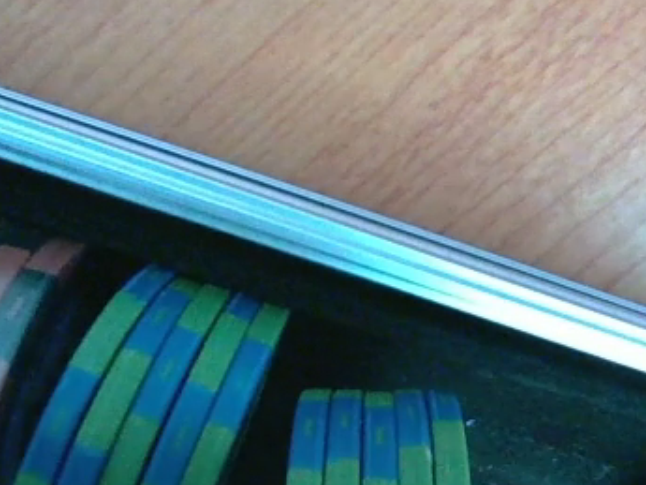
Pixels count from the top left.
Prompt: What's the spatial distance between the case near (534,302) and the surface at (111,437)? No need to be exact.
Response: about 5 centimetres

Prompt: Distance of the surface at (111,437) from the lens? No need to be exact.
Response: about 7 centimetres

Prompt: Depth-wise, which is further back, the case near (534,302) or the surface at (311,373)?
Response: the surface at (311,373)

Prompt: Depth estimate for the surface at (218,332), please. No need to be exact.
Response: about 8 centimetres

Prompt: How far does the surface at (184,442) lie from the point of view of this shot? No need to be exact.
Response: about 7 centimetres

